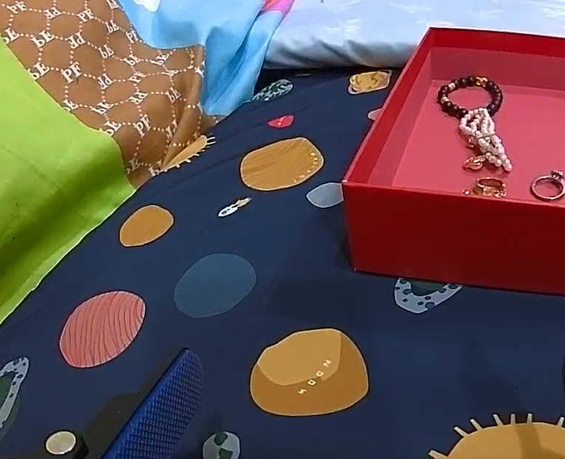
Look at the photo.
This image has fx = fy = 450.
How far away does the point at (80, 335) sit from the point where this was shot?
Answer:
20.5 cm
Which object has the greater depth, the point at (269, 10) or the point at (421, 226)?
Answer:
the point at (269, 10)
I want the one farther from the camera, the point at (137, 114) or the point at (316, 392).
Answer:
the point at (137, 114)
